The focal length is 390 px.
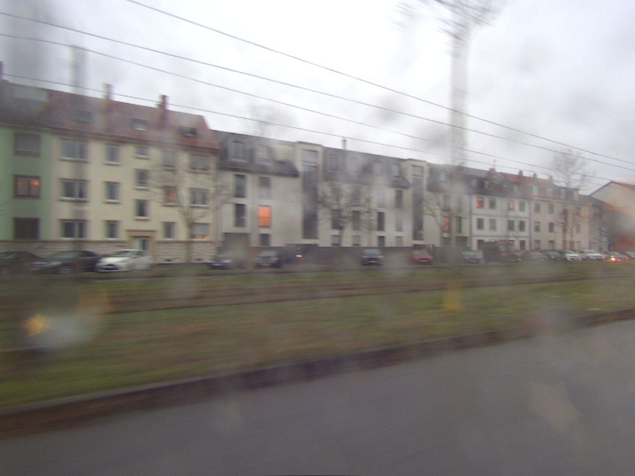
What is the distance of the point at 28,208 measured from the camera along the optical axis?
98.1ft

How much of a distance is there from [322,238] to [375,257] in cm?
1165

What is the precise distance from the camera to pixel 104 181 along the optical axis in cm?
3274

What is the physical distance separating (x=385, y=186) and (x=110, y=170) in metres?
30.2

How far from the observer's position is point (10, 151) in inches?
1154

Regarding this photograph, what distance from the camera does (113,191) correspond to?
109ft

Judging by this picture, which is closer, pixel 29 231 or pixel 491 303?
pixel 491 303

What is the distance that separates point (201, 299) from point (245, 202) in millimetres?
30692

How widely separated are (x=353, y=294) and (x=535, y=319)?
4.21m

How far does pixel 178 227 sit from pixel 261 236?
26.8 ft

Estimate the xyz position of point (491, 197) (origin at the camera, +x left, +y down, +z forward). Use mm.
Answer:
(-26394, -5941, 59401)

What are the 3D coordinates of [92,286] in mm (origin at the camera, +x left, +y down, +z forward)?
(6831, 1435, 11833)

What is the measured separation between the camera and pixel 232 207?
38.3m

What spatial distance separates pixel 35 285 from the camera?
12597 mm

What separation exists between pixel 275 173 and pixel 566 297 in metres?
33.8

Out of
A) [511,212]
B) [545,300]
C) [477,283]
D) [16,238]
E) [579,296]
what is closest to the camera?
[545,300]

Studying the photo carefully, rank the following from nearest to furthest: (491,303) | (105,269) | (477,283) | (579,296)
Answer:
(491,303)
(579,296)
(477,283)
(105,269)

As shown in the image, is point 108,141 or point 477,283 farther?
point 108,141

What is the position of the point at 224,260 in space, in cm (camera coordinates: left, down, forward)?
(639, 151, 2669)

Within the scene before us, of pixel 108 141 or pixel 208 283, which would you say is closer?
pixel 208 283

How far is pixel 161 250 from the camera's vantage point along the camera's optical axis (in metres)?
34.8

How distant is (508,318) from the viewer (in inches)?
271

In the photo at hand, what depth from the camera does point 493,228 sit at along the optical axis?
59.4 metres
